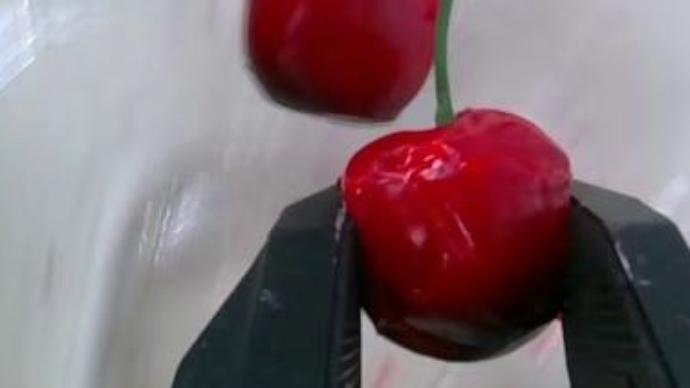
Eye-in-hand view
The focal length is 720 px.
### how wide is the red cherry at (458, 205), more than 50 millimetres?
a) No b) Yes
a

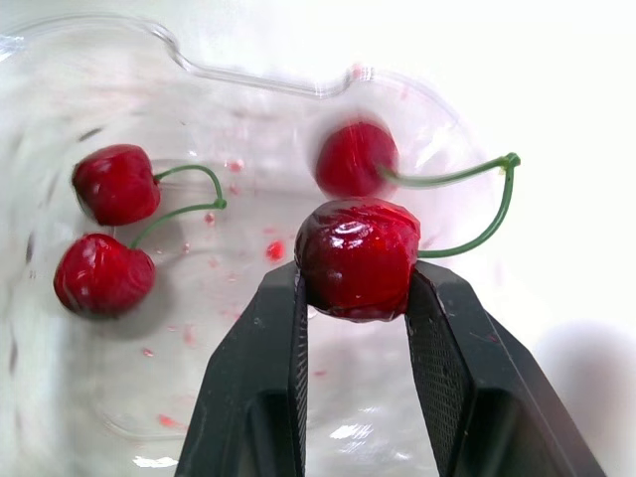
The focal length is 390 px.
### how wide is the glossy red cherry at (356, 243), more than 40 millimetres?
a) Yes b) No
b

